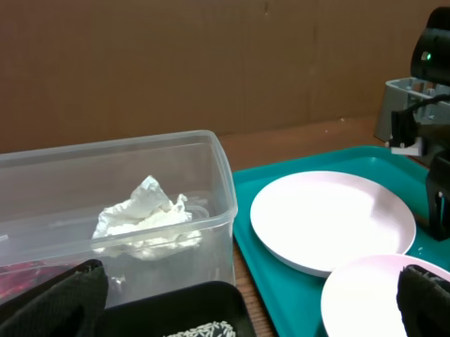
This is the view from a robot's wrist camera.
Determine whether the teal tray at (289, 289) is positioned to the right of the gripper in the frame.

yes

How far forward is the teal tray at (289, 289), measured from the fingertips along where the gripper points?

approx. 13.9 centimetres

